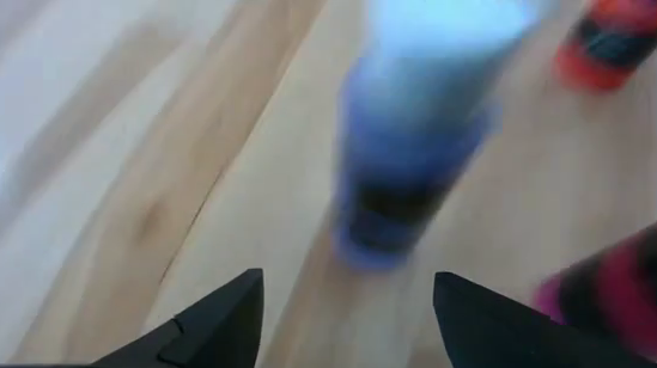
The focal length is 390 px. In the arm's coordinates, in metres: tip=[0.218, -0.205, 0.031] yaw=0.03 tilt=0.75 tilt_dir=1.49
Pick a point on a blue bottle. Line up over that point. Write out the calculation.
Blue bottle: at (413, 143)
Going straight down, the gripper lands at: (333, 306)
Error right in the picture: about 0.007 m
Error up in the picture: about 0.022 m
Picture right, in the arm's axes = (cos(yaw), sin(yaw)) = (cos(0.03), sin(0.03)) = (1.000, 0.030)
Picture up, in the arm's axes = (-sin(yaw), cos(yaw)) = (-0.030, 1.000)
Move = error right * picture right + error up * picture up = 0.007 * (1.000, 0.030) + 0.022 * (-0.030, 1.000) = (0.006, 0.022) m
Target = tip + move = (0.218, -0.205) + (0.006, 0.022) = (0.224, -0.183) m
Length of the move = sqrt(0.006^2 + 0.022^2) = 0.023 m
Lined up before moving (within 0.02 m)? 0.023 >= 0.02, so no
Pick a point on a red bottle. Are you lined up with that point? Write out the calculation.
Red bottle: at (616, 42)
Going straight down, the gripper lands at: (333, 306)
Error right in the picture: about 0.113 m
Error up in the picture: about 0.102 m
Picture right, in the arm's axes = (cos(yaw), sin(yaw)) = (cos(0.03), sin(0.03)) = (1.000, 0.030)
Picture up, in the arm's axes = (-sin(yaw), cos(yaw)) = (-0.030, 1.000)
Move = error right * picture right + error up * picture up = 0.113 * (1.000, 0.030) + 0.102 * (-0.030, 1.000) = (0.110, 0.105) m
Target = tip + move = (0.218, -0.205) + (0.110, 0.105) = (0.328, -0.100) m
Length of the move = sqrt(0.110^2 + 0.105^2) = 0.152 m
Lined up (within 0.02 m)? 0.152 >= 0.02, so no
